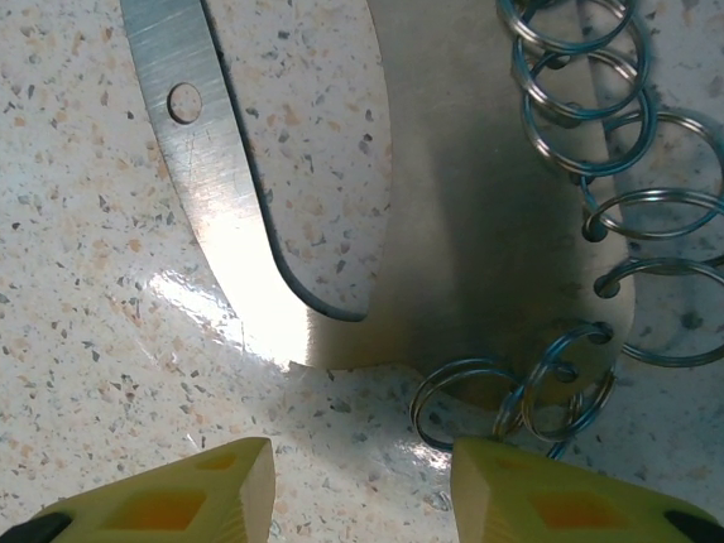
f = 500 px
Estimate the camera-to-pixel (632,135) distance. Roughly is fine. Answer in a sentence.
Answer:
Pixel (632,135) has a depth from the camera of 9 centimeters.
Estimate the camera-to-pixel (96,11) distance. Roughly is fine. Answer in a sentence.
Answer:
Pixel (96,11) has a depth from the camera of 10 centimeters.
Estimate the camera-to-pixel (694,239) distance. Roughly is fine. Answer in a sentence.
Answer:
Pixel (694,239) has a depth from the camera of 9 centimeters.
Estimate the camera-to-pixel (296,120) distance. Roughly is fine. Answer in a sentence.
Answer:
Pixel (296,120) has a depth from the camera of 10 centimeters.
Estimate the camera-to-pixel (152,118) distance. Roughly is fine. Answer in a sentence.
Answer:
Pixel (152,118) has a depth from the camera of 10 centimeters.
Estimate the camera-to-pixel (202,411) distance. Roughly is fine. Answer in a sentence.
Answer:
Pixel (202,411) has a depth from the camera of 12 centimeters.
